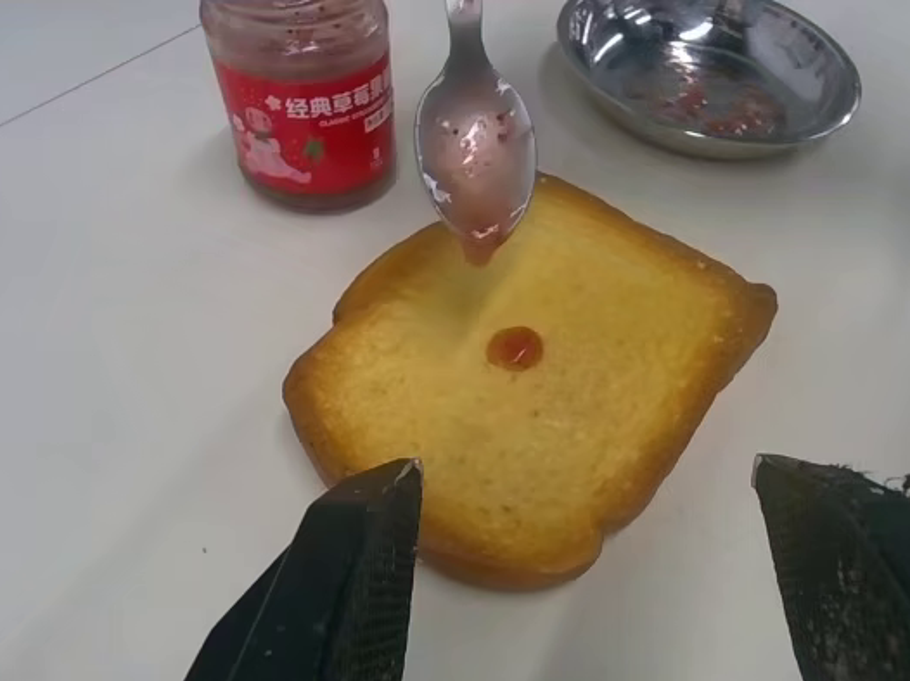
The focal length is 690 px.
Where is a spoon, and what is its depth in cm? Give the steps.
Location: (474, 147)
Endpoints: (416, 131), (533, 131)
Size in the image = 533 - 416 = 117 px
Physical size ≈ 2.8 cm
Distance = focal length × physical size / size in the image = 690 × 2.8 / 117 = 16.5 cm
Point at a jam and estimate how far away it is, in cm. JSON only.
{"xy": [300, 95], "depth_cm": 20.7}
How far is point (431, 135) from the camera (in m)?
0.158
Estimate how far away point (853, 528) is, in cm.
7.4
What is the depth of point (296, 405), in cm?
18.2
